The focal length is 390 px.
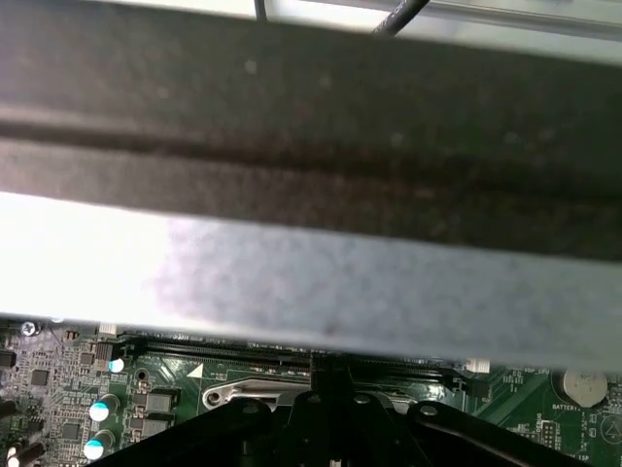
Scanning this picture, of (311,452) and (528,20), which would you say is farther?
(528,20)

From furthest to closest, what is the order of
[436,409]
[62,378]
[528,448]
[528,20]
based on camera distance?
[528,20]
[62,378]
[436,409]
[528,448]

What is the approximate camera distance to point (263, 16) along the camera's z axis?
0.209 meters

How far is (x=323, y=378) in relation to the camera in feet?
0.438

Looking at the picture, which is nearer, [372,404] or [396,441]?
[396,441]

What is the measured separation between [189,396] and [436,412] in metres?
0.109

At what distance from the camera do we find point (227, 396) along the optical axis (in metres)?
0.167

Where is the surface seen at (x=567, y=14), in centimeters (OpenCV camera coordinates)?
(14.4, -12.6, 21.3)

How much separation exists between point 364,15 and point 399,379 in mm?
190

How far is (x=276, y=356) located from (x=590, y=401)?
14.0 centimetres

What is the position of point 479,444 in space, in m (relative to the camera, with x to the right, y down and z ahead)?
(0.041, 0.049, 0.092)

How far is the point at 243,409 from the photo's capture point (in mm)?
105

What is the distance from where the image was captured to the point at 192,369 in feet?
0.554

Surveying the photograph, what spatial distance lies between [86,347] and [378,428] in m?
0.136

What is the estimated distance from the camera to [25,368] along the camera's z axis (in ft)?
0.547

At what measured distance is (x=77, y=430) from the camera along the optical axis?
0.542ft

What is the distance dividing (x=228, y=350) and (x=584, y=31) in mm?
254

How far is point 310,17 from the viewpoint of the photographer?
0.209m

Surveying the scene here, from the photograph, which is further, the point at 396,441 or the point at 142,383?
the point at 142,383

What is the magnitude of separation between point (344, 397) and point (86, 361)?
12.0 cm

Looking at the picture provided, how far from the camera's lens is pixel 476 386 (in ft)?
0.550

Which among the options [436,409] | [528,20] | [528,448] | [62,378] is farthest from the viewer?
[528,20]

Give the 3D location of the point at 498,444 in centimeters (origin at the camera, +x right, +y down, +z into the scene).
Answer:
(4.4, 4.7, 8.9)
